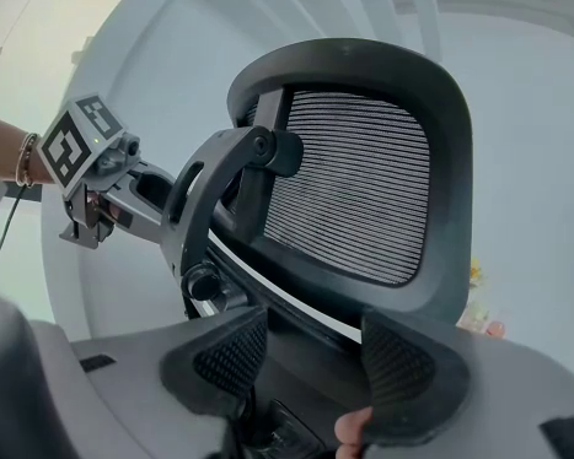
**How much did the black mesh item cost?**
The photo can't tell us that.

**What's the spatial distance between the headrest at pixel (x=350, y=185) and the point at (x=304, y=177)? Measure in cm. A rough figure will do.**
It comes to 3 cm.

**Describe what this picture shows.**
A gripper's two dark textured fingers are in front of a black mesh chair part with a curved bracket, while a hand wearing a bracelet and a marker-covered device appear at the left.

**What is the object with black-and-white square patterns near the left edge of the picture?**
It is a block-shaped device covered with black-and-white fiducial markers.

